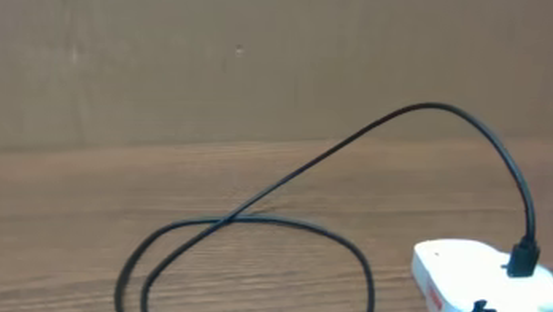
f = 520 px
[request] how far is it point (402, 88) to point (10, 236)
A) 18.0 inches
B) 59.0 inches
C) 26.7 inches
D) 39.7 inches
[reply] A
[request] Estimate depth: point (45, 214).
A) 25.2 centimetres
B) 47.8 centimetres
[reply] B
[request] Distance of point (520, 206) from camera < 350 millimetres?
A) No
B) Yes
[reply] A
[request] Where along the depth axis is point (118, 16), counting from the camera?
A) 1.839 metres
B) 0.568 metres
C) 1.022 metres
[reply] B
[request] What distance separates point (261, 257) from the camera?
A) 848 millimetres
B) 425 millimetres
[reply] B
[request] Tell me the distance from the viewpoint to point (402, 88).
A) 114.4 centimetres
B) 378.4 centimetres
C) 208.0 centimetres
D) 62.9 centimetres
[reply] D
